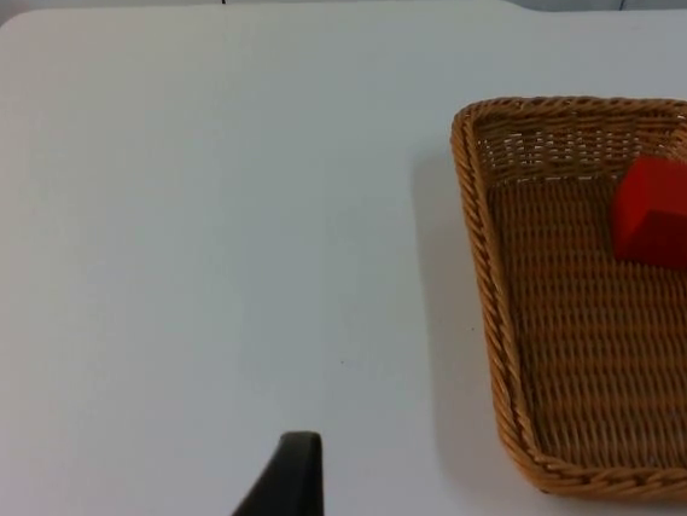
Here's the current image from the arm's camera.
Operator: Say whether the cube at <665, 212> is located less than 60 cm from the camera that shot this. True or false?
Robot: true
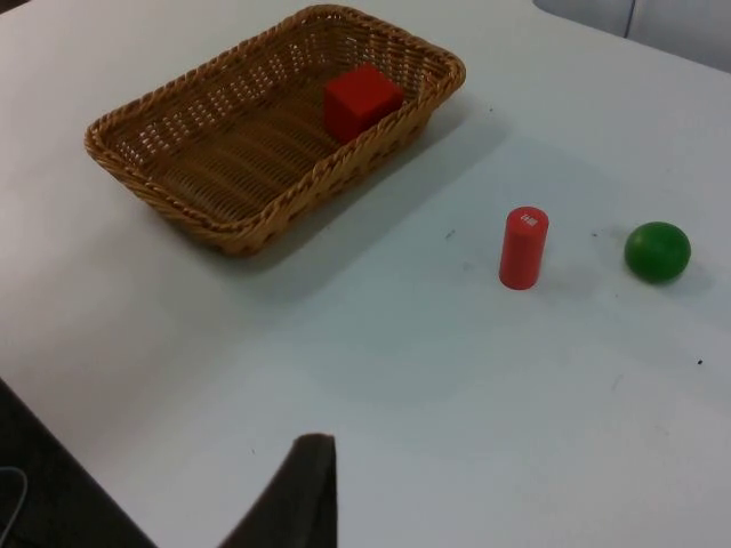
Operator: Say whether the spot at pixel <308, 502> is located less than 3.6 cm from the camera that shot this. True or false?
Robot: false
